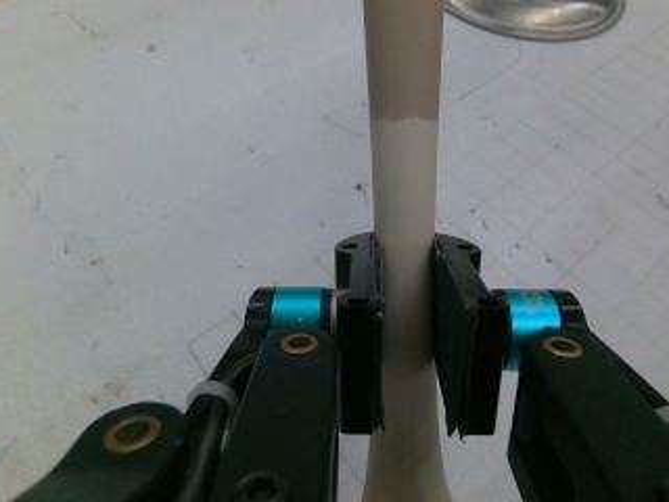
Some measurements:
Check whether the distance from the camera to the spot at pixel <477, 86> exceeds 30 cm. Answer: No.
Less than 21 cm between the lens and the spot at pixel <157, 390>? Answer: Yes.
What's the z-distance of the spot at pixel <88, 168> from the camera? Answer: About 21.3 cm.
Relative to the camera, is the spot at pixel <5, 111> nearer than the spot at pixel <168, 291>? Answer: No.
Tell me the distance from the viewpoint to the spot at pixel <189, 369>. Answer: About 16.2 cm.
